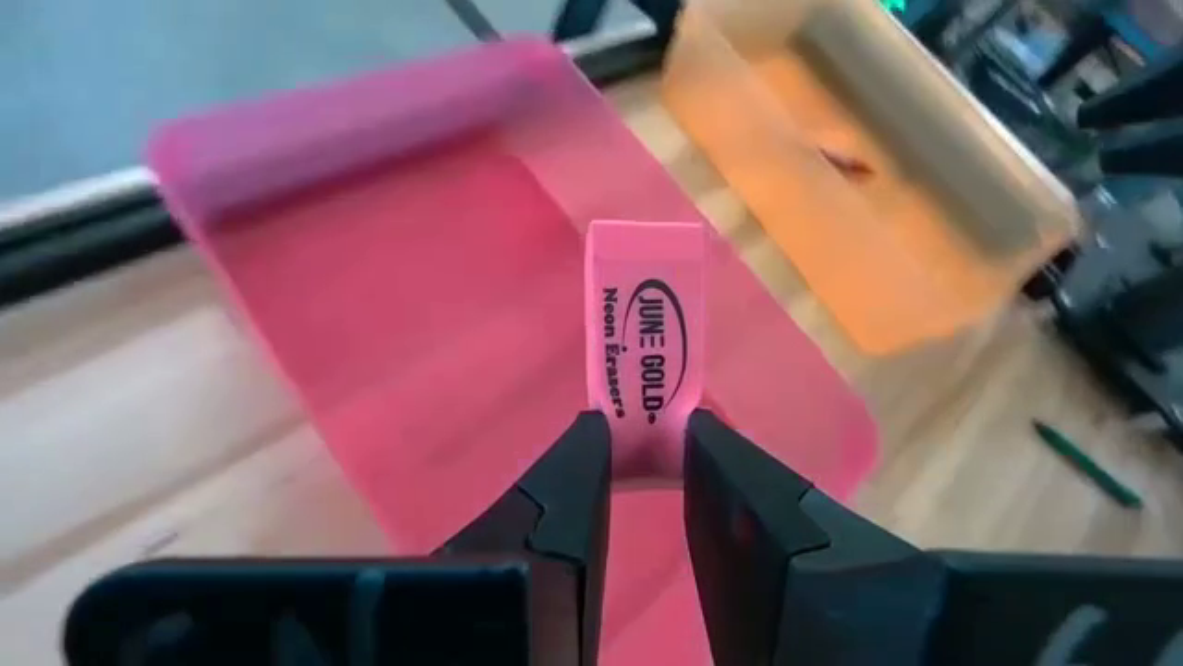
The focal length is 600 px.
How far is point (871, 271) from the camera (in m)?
0.357
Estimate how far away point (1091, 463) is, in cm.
40.3
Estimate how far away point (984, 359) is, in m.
0.421
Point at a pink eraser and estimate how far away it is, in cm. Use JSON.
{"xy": [647, 258], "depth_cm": 10.3}
